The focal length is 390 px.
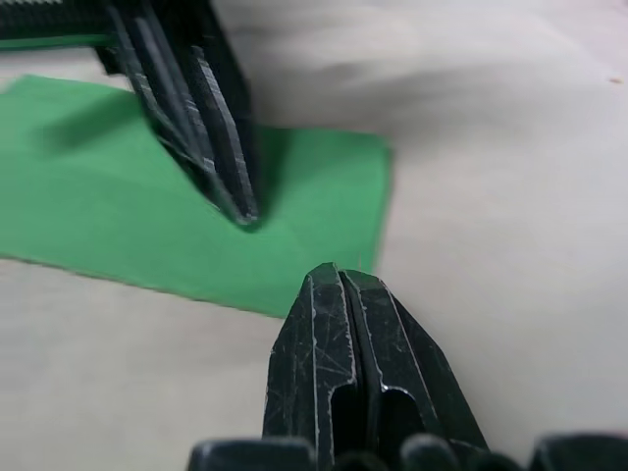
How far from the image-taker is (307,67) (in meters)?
0.168

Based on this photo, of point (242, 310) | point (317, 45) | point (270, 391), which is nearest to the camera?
point (270, 391)

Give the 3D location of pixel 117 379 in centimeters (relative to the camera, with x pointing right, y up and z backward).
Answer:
(-4.6, -3.4, -8.8)

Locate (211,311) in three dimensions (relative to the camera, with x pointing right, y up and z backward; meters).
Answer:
(-0.026, -0.020, -0.098)

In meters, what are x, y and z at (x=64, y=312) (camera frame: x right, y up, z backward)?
(-0.064, -0.020, -0.097)

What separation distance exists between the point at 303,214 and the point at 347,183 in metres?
0.019

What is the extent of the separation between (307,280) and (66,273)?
0.069 meters

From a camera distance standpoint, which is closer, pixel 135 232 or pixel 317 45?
pixel 135 232

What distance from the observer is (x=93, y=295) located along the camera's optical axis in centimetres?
9.9

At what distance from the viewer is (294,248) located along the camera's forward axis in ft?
0.358

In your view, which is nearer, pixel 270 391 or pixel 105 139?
pixel 270 391

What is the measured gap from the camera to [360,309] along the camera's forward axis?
7.3 cm

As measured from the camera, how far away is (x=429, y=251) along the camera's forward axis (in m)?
0.111

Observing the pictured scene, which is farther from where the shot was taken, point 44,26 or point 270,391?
point 44,26

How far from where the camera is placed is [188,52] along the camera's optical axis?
10.6cm

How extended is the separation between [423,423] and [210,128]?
8.7cm

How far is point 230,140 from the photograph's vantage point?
0.342 ft

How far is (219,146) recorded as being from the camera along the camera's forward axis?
104 mm

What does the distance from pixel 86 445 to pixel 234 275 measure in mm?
49

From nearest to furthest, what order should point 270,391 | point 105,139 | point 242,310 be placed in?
point 270,391 → point 242,310 → point 105,139

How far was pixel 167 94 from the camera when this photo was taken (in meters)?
0.106

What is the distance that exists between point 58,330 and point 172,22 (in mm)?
87

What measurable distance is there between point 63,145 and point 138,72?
0.045m
